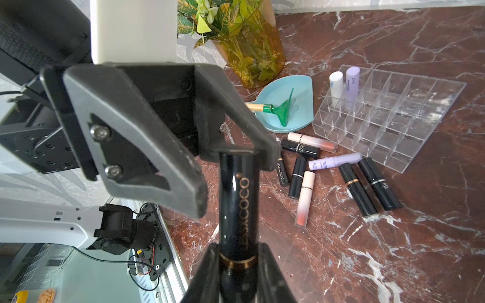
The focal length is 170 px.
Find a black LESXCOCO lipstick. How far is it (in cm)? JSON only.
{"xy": [237, 204], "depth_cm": 7.6}
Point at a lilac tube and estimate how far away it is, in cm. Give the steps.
Location: (352, 81)
Edges: (350, 108), (353, 66)
Size in pixels = sqrt((353 - 350)^2 + (108 - 66)^2) = 42 px
Real size: about 6.9 cm
Depth = focal length * real size / size in pixels = 170 * 6.9 / 42 = 27.9 cm
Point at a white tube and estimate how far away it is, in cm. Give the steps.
Location: (336, 86)
Edges: (336, 71), (337, 103)
Size in pixels = sqrt((337 - 336)^2 + (103 - 71)^2) = 32 px
Real size: about 5.4 cm
Depth = focal length * real size / size in pixels = 170 * 5.4 / 32 = 28.7 cm
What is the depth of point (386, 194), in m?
0.239
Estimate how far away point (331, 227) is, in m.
0.272
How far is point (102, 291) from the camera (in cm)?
48.6
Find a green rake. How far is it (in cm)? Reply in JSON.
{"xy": [282, 110], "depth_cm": 39.6}
